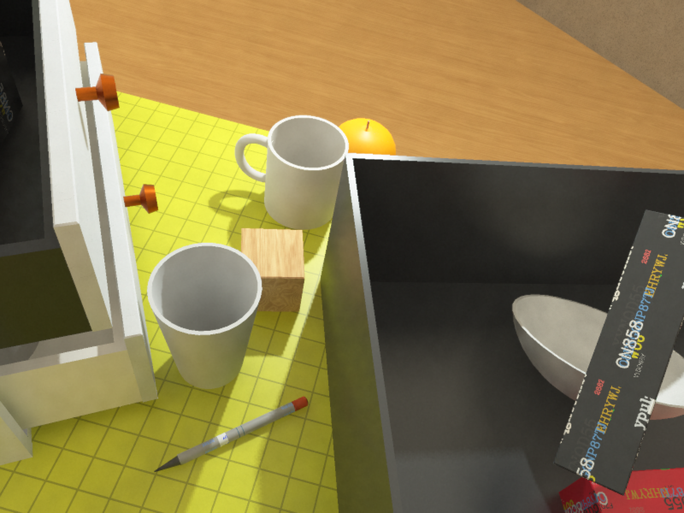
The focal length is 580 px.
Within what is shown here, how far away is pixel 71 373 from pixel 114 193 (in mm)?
144

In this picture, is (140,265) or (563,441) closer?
(563,441)

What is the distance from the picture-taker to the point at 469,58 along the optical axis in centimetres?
261.2

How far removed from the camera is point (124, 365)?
1.366 ft

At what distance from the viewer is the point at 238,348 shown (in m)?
0.449

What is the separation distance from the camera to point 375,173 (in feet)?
1.525

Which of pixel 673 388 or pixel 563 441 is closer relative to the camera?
pixel 563 441

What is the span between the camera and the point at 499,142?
2.270 m

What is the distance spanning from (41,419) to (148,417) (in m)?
0.078

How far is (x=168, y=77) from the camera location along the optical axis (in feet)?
7.268

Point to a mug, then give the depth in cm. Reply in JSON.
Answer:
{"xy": [295, 185], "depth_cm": 56.8}

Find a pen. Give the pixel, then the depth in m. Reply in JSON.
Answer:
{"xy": [235, 433], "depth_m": 0.466}

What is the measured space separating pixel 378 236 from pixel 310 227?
0.113 metres

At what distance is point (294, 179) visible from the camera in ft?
1.847

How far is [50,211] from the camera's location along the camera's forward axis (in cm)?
31.7

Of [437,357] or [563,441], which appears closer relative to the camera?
[563,441]

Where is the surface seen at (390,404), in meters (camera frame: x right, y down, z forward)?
(0.043, 0.131, 0.507)

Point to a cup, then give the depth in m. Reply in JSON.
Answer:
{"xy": [206, 303], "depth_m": 0.496}

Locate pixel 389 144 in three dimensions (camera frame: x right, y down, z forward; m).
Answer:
(0.052, -0.122, 0.630)

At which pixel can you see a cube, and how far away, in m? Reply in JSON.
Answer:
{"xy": [277, 266], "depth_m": 0.515}
